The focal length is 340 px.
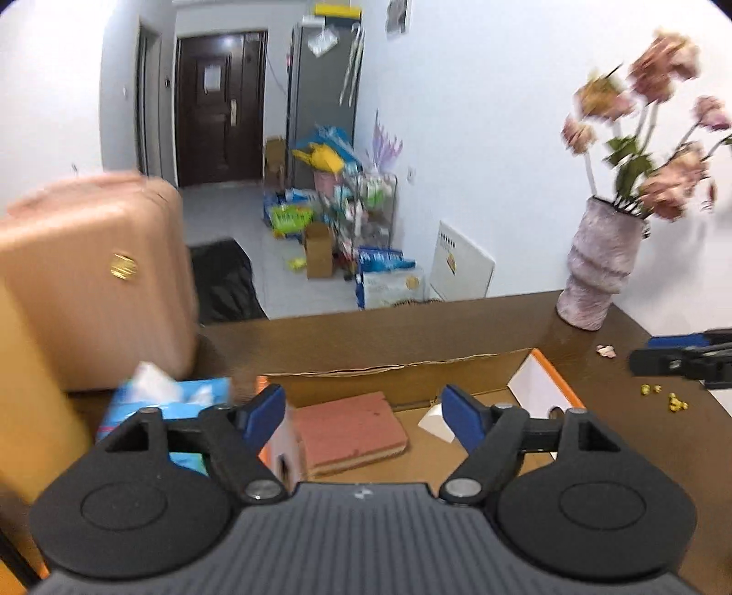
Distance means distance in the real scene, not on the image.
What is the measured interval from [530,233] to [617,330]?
1.645 ft

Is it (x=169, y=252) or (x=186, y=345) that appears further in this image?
(x=186, y=345)

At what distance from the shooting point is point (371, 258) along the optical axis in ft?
6.089

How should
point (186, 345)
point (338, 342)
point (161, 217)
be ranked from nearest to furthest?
1. point (161, 217)
2. point (186, 345)
3. point (338, 342)

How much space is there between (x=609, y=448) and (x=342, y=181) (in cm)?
228.4

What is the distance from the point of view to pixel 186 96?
10.701ft

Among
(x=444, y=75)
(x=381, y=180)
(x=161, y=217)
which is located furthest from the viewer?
(x=381, y=180)

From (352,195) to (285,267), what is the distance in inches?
26.62

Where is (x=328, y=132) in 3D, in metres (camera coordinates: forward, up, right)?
(2.282, 1.277, -0.266)

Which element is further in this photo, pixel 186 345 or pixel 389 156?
pixel 389 156

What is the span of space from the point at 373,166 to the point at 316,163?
448 mm

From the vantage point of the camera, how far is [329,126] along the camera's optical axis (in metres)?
2.521

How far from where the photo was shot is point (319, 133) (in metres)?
2.326

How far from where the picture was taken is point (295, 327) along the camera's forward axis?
1.647 feet

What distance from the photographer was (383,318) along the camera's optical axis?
21.24 inches

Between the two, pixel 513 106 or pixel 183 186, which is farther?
pixel 183 186

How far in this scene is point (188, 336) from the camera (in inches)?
14.68

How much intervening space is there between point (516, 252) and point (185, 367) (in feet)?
3.389

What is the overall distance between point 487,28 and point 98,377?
59.32 inches

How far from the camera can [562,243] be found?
85.6 centimetres

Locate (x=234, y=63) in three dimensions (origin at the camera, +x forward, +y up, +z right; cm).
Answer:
(323.2, 301.2, -161.3)

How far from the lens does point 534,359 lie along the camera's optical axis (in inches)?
14.99

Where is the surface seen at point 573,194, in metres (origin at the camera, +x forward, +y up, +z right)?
(0.789, 0.310, 0.579)
